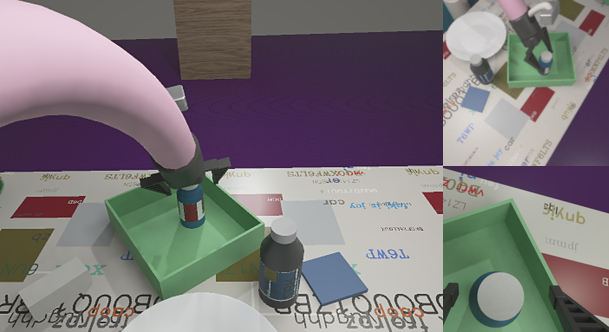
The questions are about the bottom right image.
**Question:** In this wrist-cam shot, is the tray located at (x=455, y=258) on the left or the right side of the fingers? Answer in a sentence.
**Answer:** In the photo, the tray located at (x=455, y=258) is found to the left of the gripper.

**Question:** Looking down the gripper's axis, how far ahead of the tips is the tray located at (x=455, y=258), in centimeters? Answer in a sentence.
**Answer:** Depth-wise, along the approach, the tray located at (x=455, y=258) lies in front of the fingers by 7.0 centimeters.

